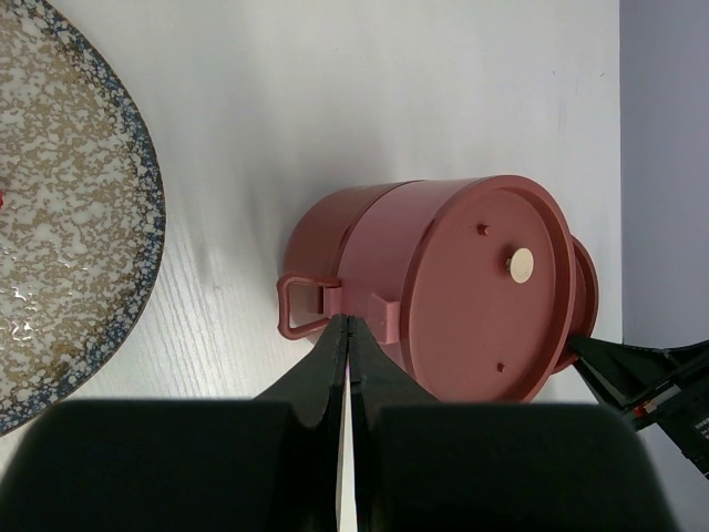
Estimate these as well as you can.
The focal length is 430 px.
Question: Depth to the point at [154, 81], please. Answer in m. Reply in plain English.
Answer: The point at [154, 81] appears at a camera distance of 0.280 m.

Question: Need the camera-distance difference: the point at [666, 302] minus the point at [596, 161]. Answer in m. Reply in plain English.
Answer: From the viewpoint, the point at [666, 302] is farther than the point at [596, 161] by approximately 0.111 m.

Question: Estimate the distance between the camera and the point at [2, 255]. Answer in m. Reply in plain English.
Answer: The point at [2, 255] appears at a camera distance of 0.241 m.

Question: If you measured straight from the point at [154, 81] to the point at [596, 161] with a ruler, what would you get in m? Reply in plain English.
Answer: A straight line from the point at [154, 81] to the point at [596, 161] would be 0.555 m long.

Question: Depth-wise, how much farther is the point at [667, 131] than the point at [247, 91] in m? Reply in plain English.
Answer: Depth-wise, the point at [667, 131] exceeds the point at [247, 91] by 0.318 m.

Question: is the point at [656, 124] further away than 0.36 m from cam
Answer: yes

